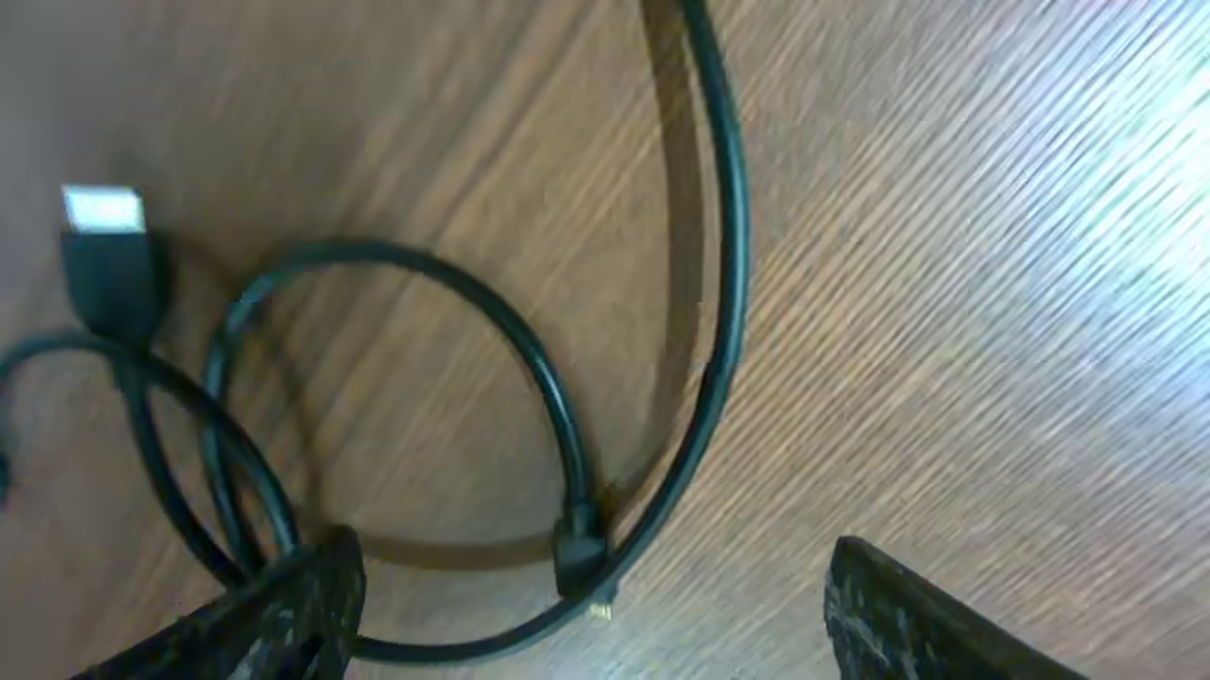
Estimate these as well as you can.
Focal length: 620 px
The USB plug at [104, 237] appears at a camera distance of 15.6 cm.
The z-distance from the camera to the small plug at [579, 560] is 15.7 cm.
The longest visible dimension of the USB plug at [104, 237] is 4.0 cm.
